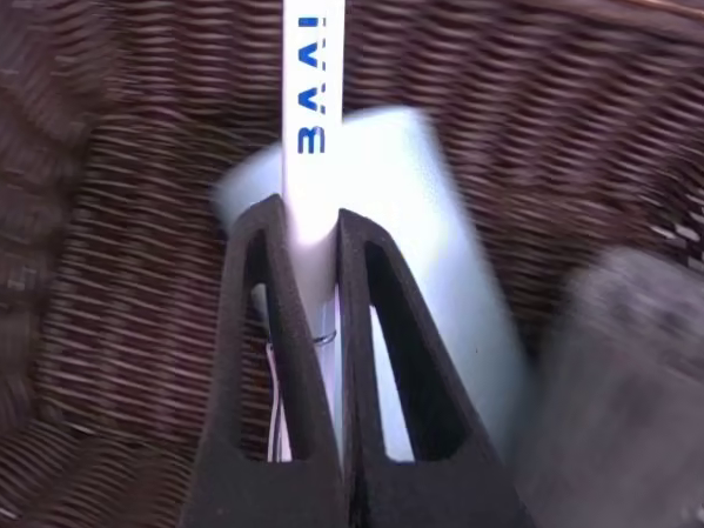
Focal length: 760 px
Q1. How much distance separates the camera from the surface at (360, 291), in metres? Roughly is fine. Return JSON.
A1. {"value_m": 0.11}

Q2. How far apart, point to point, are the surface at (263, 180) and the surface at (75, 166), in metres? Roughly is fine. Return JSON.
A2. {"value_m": 0.09}

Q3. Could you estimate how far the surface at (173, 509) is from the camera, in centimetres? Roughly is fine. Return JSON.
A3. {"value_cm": 22}

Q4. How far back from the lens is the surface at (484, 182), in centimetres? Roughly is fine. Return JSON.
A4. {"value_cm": 30}

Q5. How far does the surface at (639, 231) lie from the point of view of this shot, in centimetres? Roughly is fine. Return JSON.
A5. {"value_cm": 31}

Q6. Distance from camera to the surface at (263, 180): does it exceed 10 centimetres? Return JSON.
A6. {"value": true}

